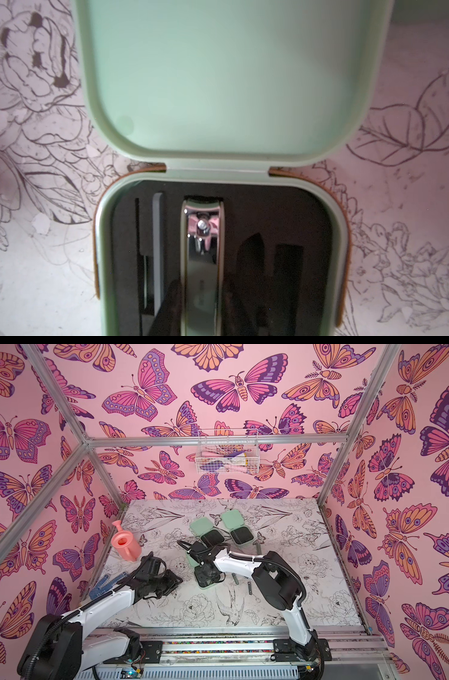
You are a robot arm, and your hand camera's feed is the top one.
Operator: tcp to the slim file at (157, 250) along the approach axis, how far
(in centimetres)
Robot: 0.8 centimetres from the fingertips.
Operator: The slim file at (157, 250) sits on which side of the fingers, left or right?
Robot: I'm going with left.
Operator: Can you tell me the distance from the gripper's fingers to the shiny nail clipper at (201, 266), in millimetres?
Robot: Approximately 14 millimetres.
